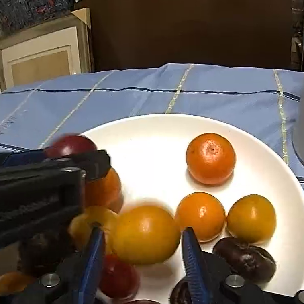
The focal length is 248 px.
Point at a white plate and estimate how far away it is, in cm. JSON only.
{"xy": [155, 147], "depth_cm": 26.0}
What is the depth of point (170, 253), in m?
0.12
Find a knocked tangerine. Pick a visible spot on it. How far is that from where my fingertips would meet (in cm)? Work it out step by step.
Where the fingertips would meet: pixel (146, 240), depth ≈ 12.9 cm
Knocked tangerine: pixel (210, 158), depth ≈ 20.2 cm
Ahead = object depth − fingertip depth = 20.2 − 12.9 = 7.3 cm
Right of the fingertips ≈ 5.4 cm
Down from the fingertips ≈ -4.7 cm
Total distance = √(ahead² + right² + down²) = √(7.3² + 5.4² + (-4.7)²) = 10.2 cm
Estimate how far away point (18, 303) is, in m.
0.06
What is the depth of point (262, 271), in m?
0.13
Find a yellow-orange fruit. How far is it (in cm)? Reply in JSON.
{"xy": [146, 235], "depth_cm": 11.1}
